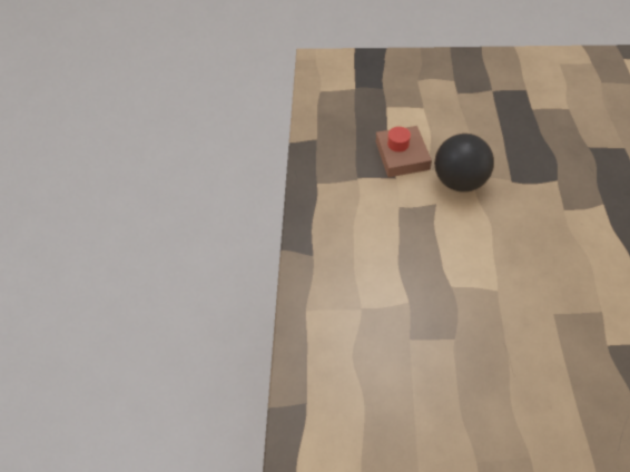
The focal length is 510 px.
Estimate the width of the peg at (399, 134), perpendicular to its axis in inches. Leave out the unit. 1.0
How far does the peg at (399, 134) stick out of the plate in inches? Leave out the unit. 0.7
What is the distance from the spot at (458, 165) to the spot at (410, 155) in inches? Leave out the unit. 3.0
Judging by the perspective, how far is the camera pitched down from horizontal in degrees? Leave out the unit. 57
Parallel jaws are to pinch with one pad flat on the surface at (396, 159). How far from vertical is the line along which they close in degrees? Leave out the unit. 1
